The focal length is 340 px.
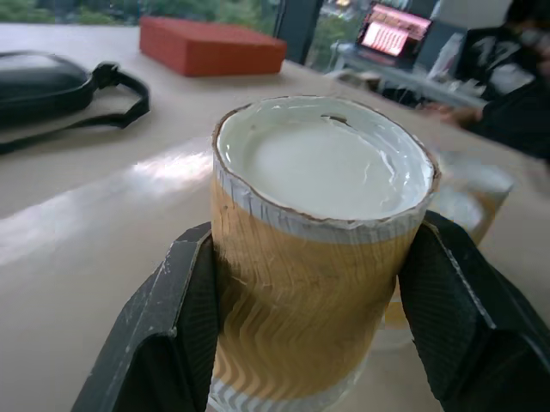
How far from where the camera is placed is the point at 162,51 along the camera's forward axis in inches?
19.37

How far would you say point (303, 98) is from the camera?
0.329 ft

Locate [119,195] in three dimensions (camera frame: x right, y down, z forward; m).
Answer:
(-0.108, -0.009, 0.235)

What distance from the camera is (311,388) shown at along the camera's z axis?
0.294ft

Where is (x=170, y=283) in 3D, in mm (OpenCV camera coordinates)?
(-21, 15, 68)

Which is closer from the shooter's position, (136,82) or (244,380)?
(244,380)

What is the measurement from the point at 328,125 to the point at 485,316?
63 millimetres

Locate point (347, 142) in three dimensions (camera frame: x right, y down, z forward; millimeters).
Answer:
(20, -18, 94)

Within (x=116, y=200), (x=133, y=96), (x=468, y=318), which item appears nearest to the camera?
(x=468, y=318)

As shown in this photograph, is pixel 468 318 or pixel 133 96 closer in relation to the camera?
pixel 468 318

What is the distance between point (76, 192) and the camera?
22.5 centimetres

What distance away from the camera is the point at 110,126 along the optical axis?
319mm

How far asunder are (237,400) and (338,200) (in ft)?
0.208

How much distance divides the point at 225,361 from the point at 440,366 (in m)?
0.052

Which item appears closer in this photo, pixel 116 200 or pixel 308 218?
pixel 308 218

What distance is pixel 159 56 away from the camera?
0.500 metres

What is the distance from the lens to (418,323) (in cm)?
7.8

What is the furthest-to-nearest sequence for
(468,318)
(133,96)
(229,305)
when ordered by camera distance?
(133,96) → (229,305) → (468,318)

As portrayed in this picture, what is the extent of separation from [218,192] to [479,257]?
56mm

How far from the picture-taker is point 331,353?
0.280 feet

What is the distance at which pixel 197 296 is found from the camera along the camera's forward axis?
7.0 cm

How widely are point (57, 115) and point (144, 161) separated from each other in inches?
3.82
